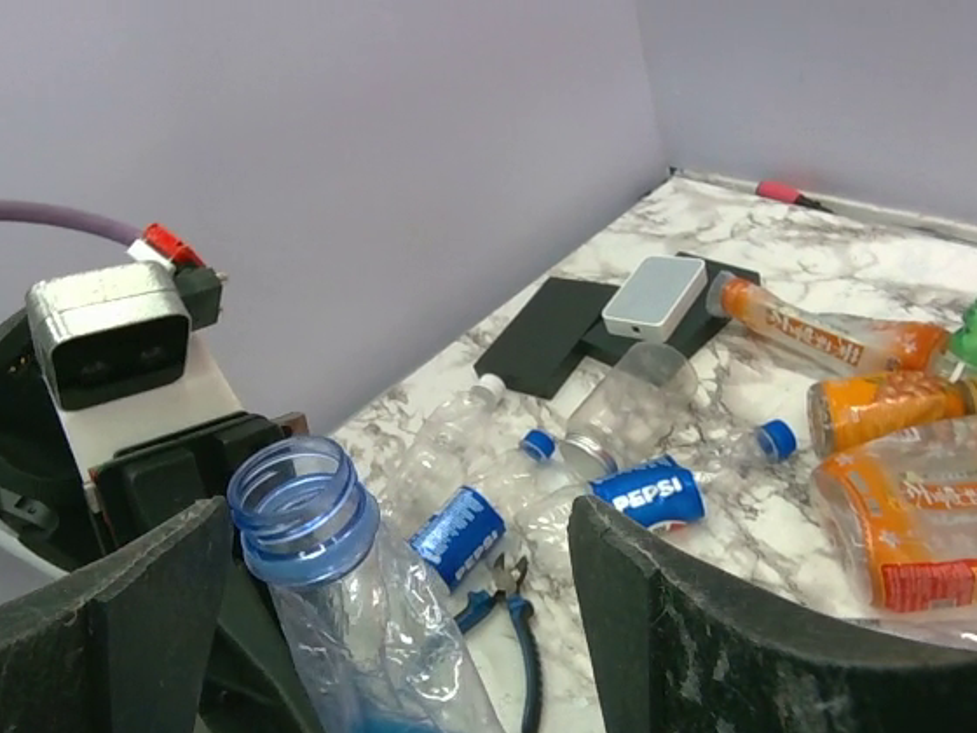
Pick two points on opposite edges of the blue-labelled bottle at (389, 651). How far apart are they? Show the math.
Physical span: about 3.9 cm
Edge pixels: (307, 691), (452, 622)
Span in the image = sqrt((452 - 307)^2 + (691 - 622)^2) = 161 px
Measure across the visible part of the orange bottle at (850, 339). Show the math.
Physical span: about 18.6 cm
Edge pixels: (707, 304), (934, 360)
Span in the image = sqrt((934 - 707)^2 + (360 - 304)^2) = 234 px
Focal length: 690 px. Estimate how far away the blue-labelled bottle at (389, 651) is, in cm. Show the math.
Depth = focal length * physical span / span in the image = 690 * 3.9 / 161 = 16.7 cm
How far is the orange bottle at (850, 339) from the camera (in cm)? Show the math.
Depth = focal length * physical span / span in the image = 690 * 18.6 / 234 = 54.8 cm
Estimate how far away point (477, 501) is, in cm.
59.2
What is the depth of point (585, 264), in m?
0.854
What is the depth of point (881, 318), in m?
0.614
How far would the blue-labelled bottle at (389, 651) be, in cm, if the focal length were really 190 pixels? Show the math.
Depth = focal length * physical span / span in the image = 190 * 3.9 / 161 = 4.6 cm
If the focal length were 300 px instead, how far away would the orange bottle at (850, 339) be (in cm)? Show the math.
Depth = focal length * physical span / span in the image = 300 * 18.6 / 234 = 23.8 cm
